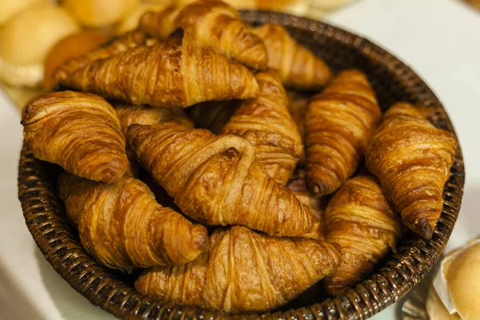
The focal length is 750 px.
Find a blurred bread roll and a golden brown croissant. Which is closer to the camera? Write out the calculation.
Blurred bread roll: at (70, 51), depth ≈ 61.6 cm
Golden brown croissant: at (242, 272), depth ≈ 40.3 cm
Depths: 40.3 < 61.6
Answer: golden brown croissant
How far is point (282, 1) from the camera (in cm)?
69.9
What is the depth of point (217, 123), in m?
0.476
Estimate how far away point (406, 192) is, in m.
0.427
